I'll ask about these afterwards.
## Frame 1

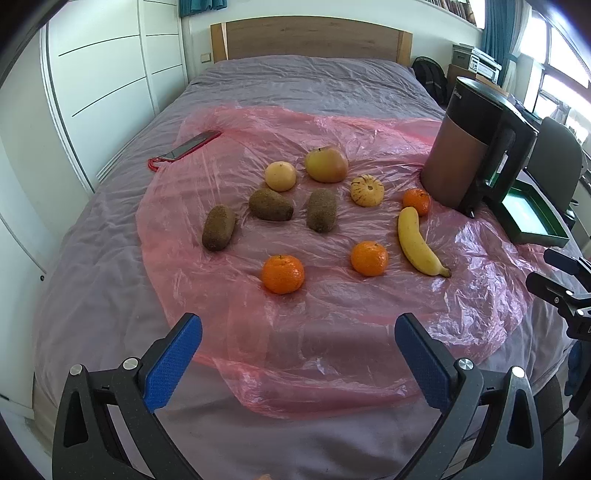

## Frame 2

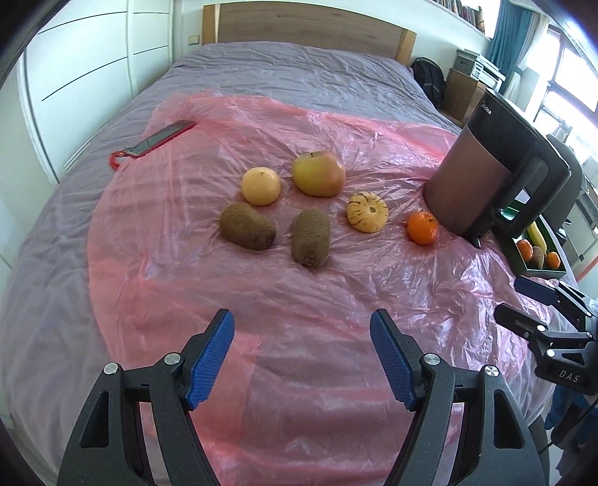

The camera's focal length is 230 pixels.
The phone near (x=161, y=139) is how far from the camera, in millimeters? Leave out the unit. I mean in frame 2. 364
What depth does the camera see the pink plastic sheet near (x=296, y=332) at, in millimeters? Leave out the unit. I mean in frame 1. 198
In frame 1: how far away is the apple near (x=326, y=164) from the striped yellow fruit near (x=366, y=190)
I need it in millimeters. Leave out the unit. 80
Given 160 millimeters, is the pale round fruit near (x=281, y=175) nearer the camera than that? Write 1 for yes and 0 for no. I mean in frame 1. 0
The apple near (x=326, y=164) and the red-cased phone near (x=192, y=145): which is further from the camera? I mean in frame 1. red-cased phone
